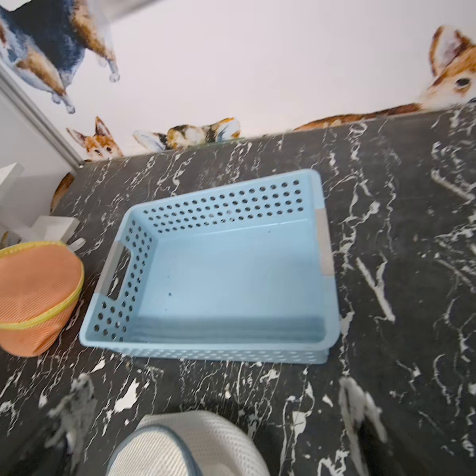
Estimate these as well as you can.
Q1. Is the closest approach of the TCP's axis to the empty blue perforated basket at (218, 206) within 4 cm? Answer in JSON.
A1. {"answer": false}

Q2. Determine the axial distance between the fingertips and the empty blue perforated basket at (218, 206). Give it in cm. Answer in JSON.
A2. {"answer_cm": 32.8}

